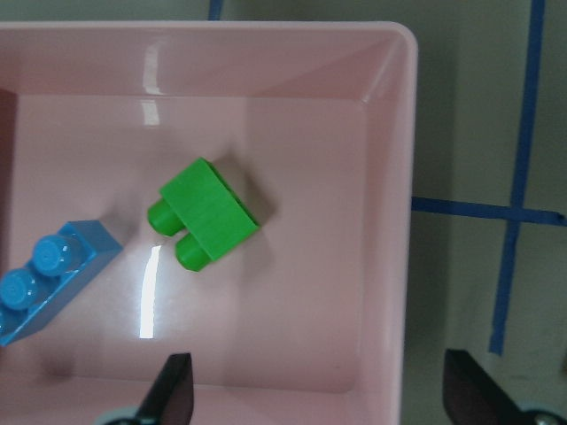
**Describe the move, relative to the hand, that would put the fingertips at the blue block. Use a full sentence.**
The TCP reaches the blue block after a tool-frame translation of 15.0 cm left, 1.7 cm up and 10.2 cm forward.

